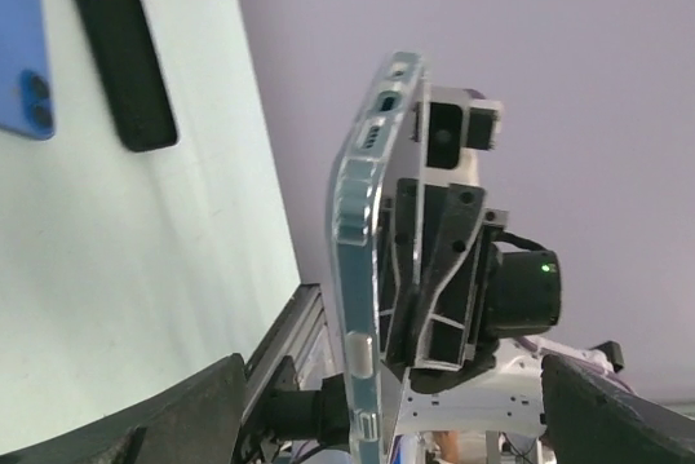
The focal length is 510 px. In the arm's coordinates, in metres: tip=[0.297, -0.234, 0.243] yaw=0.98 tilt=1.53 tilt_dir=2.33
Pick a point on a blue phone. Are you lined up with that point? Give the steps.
Blue phone: pixel (12, 70)
Where the gripper would land if it went straight down: (376, 366)
Gap right in the image ≈ 0.020 m (measured in the arm's xy plane; from this camera angle, the point appears left of the landing spot)
Gap up in the image ≈ 0.209 m
Image right, in the arm's axes = (cos(yaw), sin(yaw)) = (cos(0.98), sin(0.98)) = (0.557, 0.830)
Image up, in the arm's axes = (-sin(yaw), cos(yaw)) = (-0.830, 0.557)
Move = gap right × image right + gap up × image up = 0.020 × (0.557, 0.830) + 0.209 × (-0.830, 0.557) = (-0.162, 0.133) m
New position = tip + move = (0.297, -0.234) + (-0.162, 0.133) = (0.135, -0.101) m
Length of the move = √((-0.162)² + 0.133²) = 0.210 m
Lined up (within 0.02 m)? 0.210 ≥ 0.02, so no
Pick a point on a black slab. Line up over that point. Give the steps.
Black slab: pixel (129, 63)
Where the gripper would land if it went straight down: (376, 366)
Gap right in the image ≈ 0.091 m (measured in the arm's xy plane; from this camera angle, the point appears left of the landing spot)
Gap up in the image ≈ 0.306 m
Image right, in the arm's axes = (cos(yaw), sin(yaw)) = (cos(0.98), sin(0.98)) = (0.557, 0.830)
Image up, in the arm's axes = (-sin(yaw), cos(yaw)) = (-0.830, 0.557)
Move = gap right × image right + gap up × image up = 0.091 × (0.557, 0.830) + 0.306 × (-0.830, 0.557) = (-0.203, 0.246) m
New position = tip + move = (0.297, -0.234) + (-0.203, 0.246) = (0.094, 0.012) m
Length of the move = √((-0.203)² + 0.246²) = 0.319 m
Lined up before moving (within 0.02 m)? 0.319 ≥ 0.02, so no
